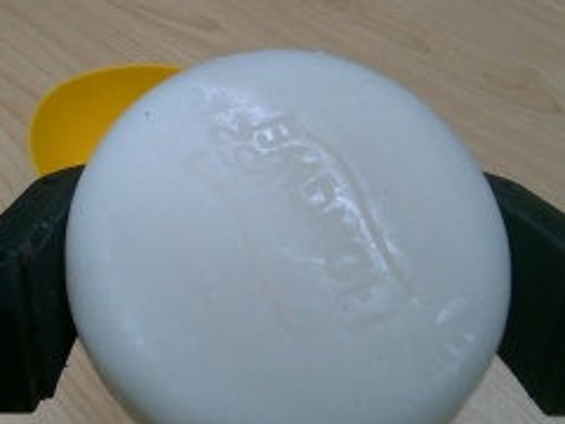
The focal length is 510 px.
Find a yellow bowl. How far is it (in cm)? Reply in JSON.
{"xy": [81, 107], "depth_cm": 19.2}
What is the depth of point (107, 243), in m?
0.07
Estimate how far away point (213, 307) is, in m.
0.07
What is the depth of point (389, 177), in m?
0.07
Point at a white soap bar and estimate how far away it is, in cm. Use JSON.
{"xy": [288, 246], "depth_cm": 6.9}
